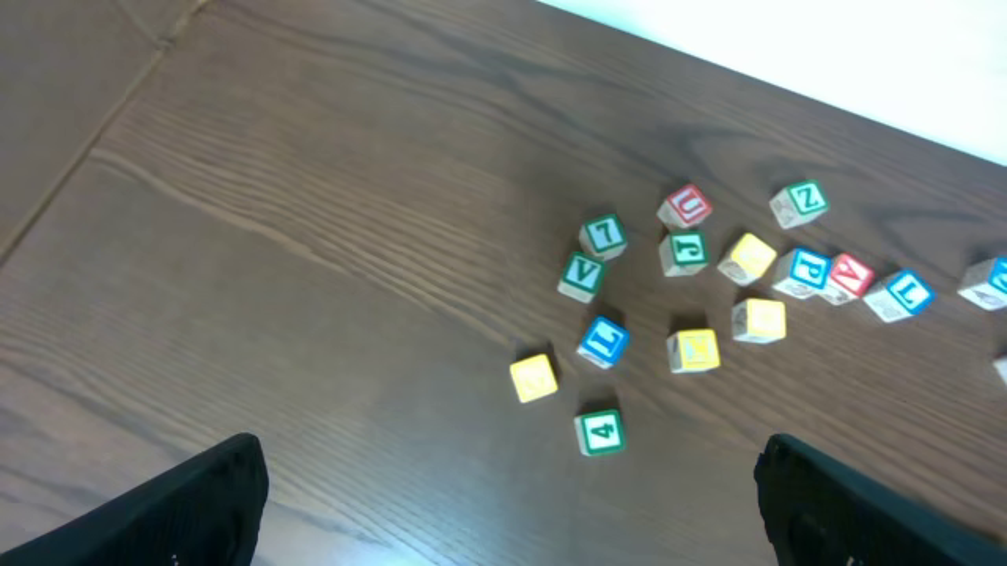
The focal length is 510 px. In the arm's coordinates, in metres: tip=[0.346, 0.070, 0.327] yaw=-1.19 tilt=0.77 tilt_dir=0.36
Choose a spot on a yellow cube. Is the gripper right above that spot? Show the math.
Yellow cube: pixel (532, 376)
Going straight down, the gripper lands at: (496, 451)
Error right in the image ≈ 0.027 m
Error up in the image ≈ 0.058 m
Image right, in the arm's axes = (cos(yaw), sin(yaw)) = (cos(-1.19), sin(-1.19)) = (0.372, -0.928)
Image up, in the arm's axes = (-sin(yaw), cos(yaw)) = (0.928, 0.372)
Move = error right · image right + error up · image up = 0.027 · (0.372, -0.928) + 0.058 · (0.928, 0.372) = (0.064, -0.003) m
New position = tip + move = (0.346, 0.070) + (0.064, -0.003) = (0.410, 0.067) m
Distance to move = √(0.064² + (-0.003)²) = 0.064 m
Lined up (within 0.02 m)? 0.064 ≥ 0.02, so no
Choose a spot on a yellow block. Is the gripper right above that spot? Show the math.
Yellow block: pixel (752, 253)
Going straight down, the gripper lands at: (496, 451)
Error right in the image ≈ 0.215 m
Error up in the image ≈ 0.162 m
Image right, in the arm's axes = (cos(yaw), sin(yaw)) = (cos(-1.19), sin(-1.19)) = (0.372, -0.928)
Image up, in the arm's axes = (-sin(yaw), cos(yaw)) = (0.928, 0.372)
Move = error right · image right + error up · image up = 0.215 · (0.372, -0.928) + 0.162 · (0.928, 0.372) = (0.230, -0.139) m
New position = tip + move = (0.346, 0.070) + (0.230, -0.139) = (0.576, -0.069) m
Distance to move = √(0.230² + (-0.139)²) = 0.269 m
Lined up (within 0.02 m)? 0.269 ≥ 0.02, so no
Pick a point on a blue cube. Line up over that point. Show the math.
Blue cube: pixel (606, 338)
Going straight down, the gripper lands at: (496, 451)
Error right in the image ≈ 0.087 m
Error up in the image ≈ 0.088 m
Image right, in the arm's axes = (cos(yaw), sin(yaw)) = (cos(-1.19), sin(-1.19)) = (0.372, -0.928)
Image up, in the arm's axes = (-sin(yaw), cos(yaw)) = (0.928, 0.372)
Move = error right · image right + error up · image up = 0.087 · (0.372, -0.928) + 0.088 · (0.928, 0.372) = (0.114, -0.048) m
New position = tip + move = (0.346, 0.070) + (0.114, -0.048) = (0.460, 0.022) m
Distance to move = √(0.114² + (-0.048)²) = 0.124 m
Lined up to begin with (within 0.02 m)? 0.124 ≥ 0.02, so no
